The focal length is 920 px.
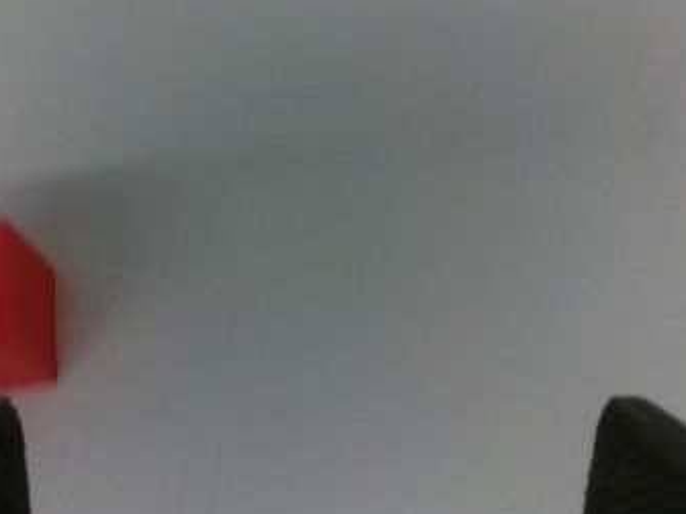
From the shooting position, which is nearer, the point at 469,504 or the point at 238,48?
the point at 469,504

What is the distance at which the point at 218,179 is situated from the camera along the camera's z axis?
1.220ft

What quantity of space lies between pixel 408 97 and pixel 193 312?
0.410ft

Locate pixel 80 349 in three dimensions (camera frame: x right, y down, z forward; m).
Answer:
(-0.100, 0.035, 0.347)

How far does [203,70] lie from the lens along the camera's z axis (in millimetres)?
392

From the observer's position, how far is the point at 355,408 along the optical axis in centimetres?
33.7

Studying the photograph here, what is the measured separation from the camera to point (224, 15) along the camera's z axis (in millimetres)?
403

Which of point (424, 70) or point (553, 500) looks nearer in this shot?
point (553, 500)

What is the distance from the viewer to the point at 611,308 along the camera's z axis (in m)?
0.351

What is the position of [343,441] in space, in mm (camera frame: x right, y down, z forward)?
(0, 65, 333)

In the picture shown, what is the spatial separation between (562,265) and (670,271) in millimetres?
38

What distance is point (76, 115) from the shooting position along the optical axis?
1.265ft

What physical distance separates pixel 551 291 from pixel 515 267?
16 mm

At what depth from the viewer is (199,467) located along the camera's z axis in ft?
1.086

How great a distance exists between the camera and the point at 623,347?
34.6 cm

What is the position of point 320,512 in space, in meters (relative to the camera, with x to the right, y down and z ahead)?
(-0.008, 0.088, 0.326)

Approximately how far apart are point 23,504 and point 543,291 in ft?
0.867

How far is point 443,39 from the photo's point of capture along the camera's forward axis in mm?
393

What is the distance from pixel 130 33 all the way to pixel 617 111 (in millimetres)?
207

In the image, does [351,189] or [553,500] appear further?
[351,189]

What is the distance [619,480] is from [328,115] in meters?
0.284
